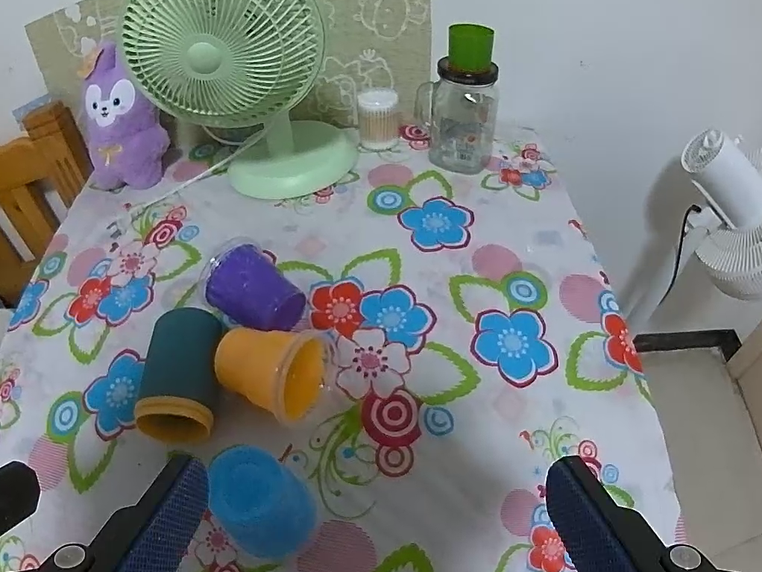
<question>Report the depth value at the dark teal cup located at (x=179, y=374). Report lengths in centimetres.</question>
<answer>I'd say 33.9cm.</answer>
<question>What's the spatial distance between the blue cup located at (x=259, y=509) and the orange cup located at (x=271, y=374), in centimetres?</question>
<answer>10.3cm or so.</answer>
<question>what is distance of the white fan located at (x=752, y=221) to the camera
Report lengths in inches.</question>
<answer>I'd estimate 20.7in.</answer>
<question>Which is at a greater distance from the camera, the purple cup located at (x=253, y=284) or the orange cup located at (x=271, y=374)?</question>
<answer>I'd go with the purple cup.</answer>
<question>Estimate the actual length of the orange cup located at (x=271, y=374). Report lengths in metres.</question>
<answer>It measures roughly 0.091m.</answer>
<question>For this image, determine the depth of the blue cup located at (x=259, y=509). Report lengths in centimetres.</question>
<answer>25.2cm or so.</answer>
